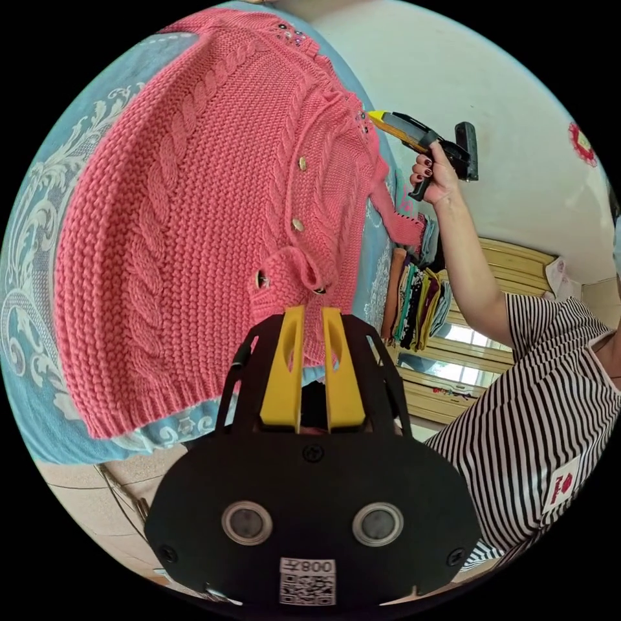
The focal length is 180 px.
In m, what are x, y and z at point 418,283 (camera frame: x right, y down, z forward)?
(0.530, -0.163, 0.819)

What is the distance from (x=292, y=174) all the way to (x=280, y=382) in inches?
10.60

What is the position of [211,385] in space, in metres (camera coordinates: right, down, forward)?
(-0.112, 0.076, 0.173)

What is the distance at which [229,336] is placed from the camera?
0.631 ft

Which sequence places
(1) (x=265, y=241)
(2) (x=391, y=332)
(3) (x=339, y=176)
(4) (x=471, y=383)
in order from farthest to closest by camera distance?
(4) (x=471, y=383), (2) (x=391, y=332), (3) (x=339, y=176), (1) (x=265, y=241)

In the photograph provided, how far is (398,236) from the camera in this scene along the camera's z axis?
2.629 feet

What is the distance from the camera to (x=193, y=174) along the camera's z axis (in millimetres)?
118

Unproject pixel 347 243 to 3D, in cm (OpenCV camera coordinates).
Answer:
(7.7, -16.6, 39.5)

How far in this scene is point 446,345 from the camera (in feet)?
5.35

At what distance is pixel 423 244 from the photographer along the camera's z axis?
1.14m

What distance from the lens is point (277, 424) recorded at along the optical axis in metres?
0.06

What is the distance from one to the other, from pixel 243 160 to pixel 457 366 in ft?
7.57

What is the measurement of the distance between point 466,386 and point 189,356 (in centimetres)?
238.7

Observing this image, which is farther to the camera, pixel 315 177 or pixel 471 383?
pixel 471 383

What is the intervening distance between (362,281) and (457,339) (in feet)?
5.83

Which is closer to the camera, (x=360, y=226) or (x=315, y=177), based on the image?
(x=315, y=177)

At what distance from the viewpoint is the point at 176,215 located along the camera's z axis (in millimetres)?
119

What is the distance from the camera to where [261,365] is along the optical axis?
0.08 metres

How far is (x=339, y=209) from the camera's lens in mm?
342

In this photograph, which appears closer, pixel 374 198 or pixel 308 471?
pixel 308 471

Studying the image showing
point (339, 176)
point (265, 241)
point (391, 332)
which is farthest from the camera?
point (391, 332)

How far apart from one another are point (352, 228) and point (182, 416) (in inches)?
18.90

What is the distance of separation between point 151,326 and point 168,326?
17 mm
